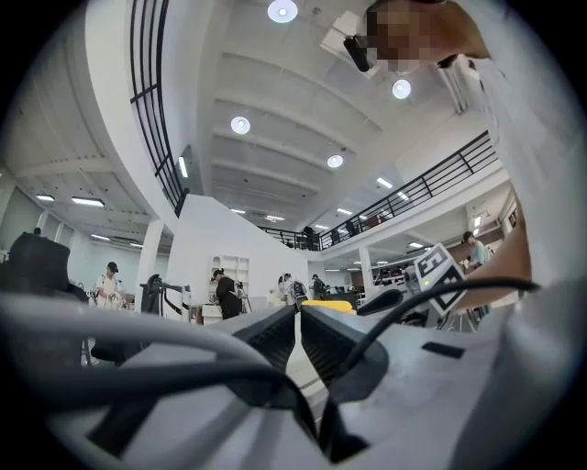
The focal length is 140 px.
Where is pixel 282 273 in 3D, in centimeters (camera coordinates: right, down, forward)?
(-38.3, 108.6, 399.9)

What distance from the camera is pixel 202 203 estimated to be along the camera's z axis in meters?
3.568

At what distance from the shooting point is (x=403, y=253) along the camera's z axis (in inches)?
265.28

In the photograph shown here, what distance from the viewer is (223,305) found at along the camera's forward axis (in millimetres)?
2302

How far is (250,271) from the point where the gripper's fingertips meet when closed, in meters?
3.719

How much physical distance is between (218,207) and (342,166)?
542.4cm

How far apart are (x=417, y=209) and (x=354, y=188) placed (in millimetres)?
2944

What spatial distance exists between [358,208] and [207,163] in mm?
7893

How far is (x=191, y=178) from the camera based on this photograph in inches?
187.73

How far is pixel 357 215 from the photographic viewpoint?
5.306 meters

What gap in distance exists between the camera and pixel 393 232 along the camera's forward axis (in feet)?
11.722

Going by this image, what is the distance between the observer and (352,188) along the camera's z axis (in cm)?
544.9

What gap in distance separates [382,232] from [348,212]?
13.932 ft

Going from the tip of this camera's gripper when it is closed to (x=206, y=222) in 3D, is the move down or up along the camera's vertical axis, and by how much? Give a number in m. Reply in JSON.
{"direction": "up", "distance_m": 0.442}

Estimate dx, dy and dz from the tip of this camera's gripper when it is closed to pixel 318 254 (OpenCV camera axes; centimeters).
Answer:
(110.9, 83.6, 653.1)

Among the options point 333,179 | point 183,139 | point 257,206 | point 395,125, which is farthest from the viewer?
point 257,206

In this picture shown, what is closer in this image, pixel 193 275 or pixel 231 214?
pixel 193 275

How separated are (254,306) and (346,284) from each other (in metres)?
6.640

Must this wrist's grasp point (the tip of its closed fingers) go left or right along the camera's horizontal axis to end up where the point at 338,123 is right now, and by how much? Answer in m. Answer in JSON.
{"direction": "right", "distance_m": 1.485}

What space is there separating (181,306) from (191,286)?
3.314 ft

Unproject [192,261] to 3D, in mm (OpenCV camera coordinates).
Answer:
(-2606, 619, 2964)

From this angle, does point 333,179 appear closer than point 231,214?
No

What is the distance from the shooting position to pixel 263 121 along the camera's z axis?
3836 mm

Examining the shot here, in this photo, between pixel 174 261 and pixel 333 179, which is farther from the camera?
pixel 333 179

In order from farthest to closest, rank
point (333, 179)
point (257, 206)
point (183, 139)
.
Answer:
point (257, 206), point (333, 179), point (183, 139)

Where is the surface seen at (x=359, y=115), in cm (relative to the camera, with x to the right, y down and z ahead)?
(215.4, -408.8, 349.2)

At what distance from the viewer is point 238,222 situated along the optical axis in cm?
382.8
